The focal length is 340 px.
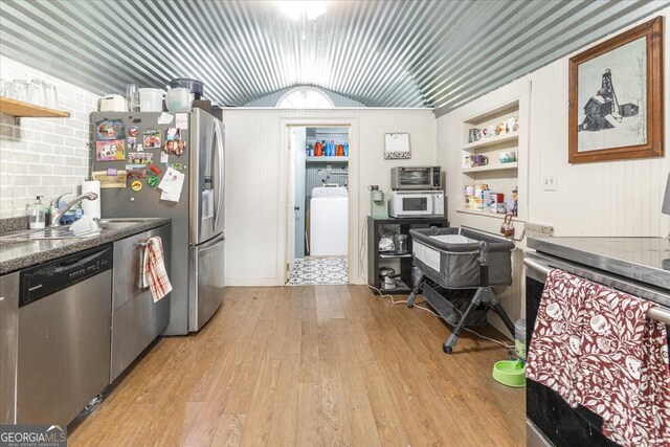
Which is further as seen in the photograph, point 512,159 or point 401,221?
point 401,221

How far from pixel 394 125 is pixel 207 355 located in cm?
322

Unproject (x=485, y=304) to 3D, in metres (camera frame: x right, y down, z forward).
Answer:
(1.19, 0.64, 2.66)

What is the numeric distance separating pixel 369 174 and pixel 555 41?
94.4 inches

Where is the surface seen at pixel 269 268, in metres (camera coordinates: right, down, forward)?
(-0.82, 0.56, 4.18)

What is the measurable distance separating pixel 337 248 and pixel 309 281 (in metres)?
1.64

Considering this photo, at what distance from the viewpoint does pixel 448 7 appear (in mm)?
2322

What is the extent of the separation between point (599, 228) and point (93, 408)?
9.45ft

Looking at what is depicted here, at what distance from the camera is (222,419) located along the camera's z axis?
1707 millimetres

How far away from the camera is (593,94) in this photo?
1808mm

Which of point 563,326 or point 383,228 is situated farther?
point 383,228

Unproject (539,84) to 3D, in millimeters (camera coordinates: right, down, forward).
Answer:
(1383, -941, 2266)

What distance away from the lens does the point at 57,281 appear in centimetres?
140

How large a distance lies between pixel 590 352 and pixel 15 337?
1.81 meters

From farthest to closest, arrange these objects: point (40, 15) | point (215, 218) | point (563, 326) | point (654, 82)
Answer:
point (215, 218)
point (40, 15)
point (654, 82)
point (563, 326)

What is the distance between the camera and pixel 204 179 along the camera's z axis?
2.72m

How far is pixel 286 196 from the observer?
4.14 meters

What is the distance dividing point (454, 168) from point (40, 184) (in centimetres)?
354

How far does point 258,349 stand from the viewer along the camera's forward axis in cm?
250

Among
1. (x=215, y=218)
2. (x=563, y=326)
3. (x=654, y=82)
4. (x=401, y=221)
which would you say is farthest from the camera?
(x=401, y=221)

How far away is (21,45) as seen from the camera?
6.20 ft

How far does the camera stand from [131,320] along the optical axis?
2023mm

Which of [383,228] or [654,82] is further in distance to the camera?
[383,228]
